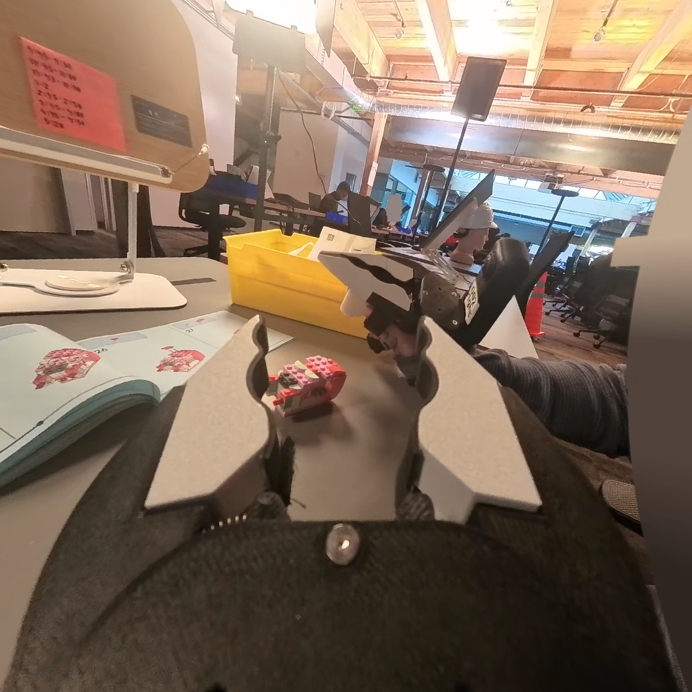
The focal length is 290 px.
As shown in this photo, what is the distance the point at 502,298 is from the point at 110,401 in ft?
1.02

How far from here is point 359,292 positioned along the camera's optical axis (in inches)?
11.02

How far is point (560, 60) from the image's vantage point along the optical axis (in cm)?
398.1

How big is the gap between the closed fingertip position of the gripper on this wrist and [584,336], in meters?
4.94

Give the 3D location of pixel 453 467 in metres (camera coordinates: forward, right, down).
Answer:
(0.067, 0.025, 0.028)

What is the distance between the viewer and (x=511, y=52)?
411.5 cm

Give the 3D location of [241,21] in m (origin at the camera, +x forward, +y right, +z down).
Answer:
(0.669, -0.241, -0.747)

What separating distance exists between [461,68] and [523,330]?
6154 mm

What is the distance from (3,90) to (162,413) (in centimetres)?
43.5

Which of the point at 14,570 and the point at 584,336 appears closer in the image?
the point at 14,570

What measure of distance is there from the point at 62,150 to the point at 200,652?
456 millimetres

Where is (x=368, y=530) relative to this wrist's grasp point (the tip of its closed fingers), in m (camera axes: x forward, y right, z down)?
(-0.100, 0.004, 0.048)

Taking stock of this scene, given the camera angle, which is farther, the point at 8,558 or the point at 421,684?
the point at 8,558

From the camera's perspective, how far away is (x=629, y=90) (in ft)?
12.61

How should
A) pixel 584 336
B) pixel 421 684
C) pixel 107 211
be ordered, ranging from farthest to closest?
pixel 584 336
pixel 107 211
pixel 421 684

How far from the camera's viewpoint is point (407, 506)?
194 mm

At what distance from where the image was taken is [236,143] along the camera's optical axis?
195.65 inches

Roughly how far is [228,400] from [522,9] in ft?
18.18

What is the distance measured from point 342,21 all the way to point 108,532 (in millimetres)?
5709

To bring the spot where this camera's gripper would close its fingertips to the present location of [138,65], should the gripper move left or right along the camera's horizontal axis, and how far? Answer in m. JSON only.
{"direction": "left", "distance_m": 0.259}

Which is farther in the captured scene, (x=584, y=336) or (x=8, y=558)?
(x=584, y=336)

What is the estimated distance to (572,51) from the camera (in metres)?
3.81

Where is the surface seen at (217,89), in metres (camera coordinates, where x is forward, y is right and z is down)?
(4.478, -1.982, -3.961)

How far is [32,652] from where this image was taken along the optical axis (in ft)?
0.14

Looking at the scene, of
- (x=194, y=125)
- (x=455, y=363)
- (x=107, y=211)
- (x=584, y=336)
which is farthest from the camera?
(x=584, y=336)

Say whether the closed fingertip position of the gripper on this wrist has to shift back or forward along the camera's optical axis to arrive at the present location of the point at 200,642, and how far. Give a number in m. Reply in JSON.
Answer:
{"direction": "back", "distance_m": 0.112}

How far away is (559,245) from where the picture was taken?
1.66m
